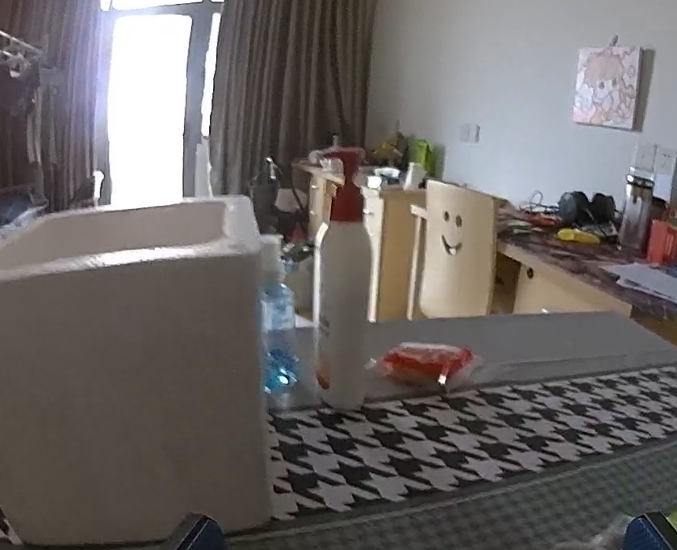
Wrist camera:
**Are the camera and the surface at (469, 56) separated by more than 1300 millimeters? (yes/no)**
Yes

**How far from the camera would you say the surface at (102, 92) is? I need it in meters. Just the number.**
3.209

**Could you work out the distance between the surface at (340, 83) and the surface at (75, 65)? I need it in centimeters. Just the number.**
206.2

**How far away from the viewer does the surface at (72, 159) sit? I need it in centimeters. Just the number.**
316.0

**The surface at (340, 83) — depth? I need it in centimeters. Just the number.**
363.0

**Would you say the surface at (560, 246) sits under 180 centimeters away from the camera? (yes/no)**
Yes

